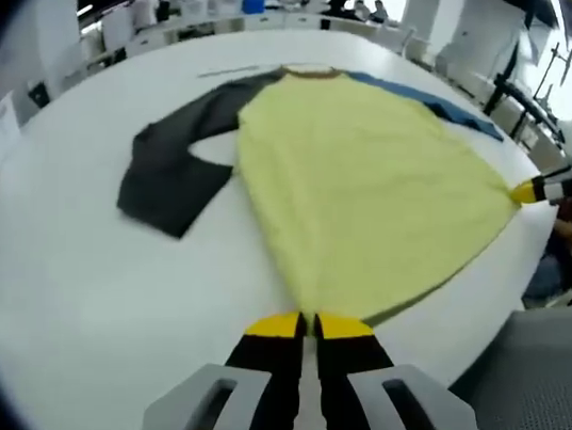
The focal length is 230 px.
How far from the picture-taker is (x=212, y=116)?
0.876ft

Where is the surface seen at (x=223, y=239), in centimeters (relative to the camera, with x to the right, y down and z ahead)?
(-4.9, 1.9, 17.0)

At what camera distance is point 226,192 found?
197mm

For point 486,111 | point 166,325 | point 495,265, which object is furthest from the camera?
point 486,111

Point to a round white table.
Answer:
[85, 286]

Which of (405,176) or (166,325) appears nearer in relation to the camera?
(166,325)

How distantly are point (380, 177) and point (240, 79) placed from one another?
0.295 m

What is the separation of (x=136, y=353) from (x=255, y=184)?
0.168 m

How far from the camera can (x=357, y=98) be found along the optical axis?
1.042 ft

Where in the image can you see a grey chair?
(565, 393)

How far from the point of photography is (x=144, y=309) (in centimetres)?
13.2

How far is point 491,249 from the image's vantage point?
167mm

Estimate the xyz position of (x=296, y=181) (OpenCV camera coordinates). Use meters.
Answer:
(0.009, -0.028, 0.193)

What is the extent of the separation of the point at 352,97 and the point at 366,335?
1.128 feet

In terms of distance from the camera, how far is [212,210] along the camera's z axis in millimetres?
185

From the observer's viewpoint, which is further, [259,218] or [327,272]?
[259,218]

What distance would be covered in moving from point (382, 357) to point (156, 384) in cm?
14.3

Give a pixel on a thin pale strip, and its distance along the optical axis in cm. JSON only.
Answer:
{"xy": [229, 70], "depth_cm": 38.8}

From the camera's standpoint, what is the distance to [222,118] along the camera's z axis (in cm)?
26.4

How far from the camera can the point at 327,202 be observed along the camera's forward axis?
0.183 metres
